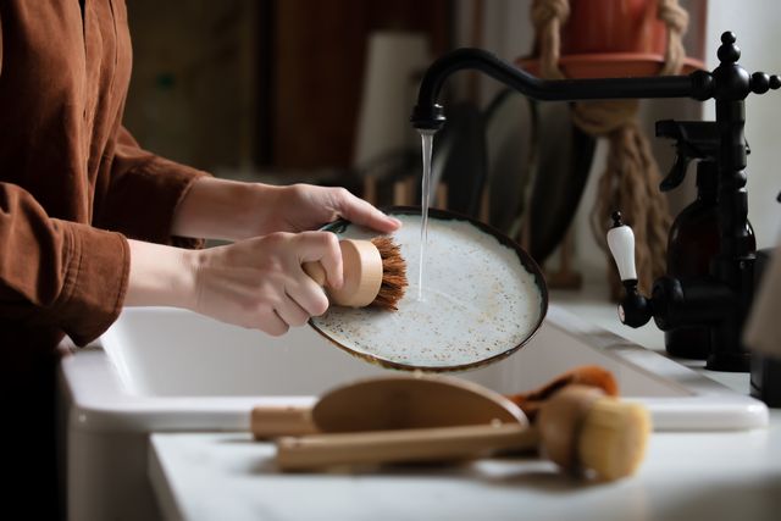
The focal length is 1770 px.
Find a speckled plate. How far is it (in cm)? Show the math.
Pixel: (452, 301)
Endpoints: (315, 328), (542, 277)
Apparent size = √((542 − 315)² + (328 − 277)²) = 233 px
Real size ≈ 18.0 cm
Depth = focal length × real size ÷ apparent size = 1770 × 18.0 ÷ 233 = 136.7 cm
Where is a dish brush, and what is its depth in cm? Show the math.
Pixel: (366, 275)
Endpoints: (306, 273), (405, 271)
Apparent size = √((405 − 306)² + (273 − 271)²) = 99 px
Real size ≈ 7.4 cm
Depth = focal length × real size ÷ apparent size = 1770 × 7.4 ÷ 99 = 132.3 cm
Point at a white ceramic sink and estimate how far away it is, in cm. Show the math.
Pixel: (308, 364)
Endpoints: (68, 369), (766, 413)
Apparent size = √((766 − 68)² + (413 − 369)²) = 699 px
Real size ≈ 59.0 cm
Depth = focal length × real size ÷ apparent size = 1770 × 59.0 ÷ 699 = 149.4 cm
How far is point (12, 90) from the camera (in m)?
1.313
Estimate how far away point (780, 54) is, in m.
1.717
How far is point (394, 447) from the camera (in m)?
1.013
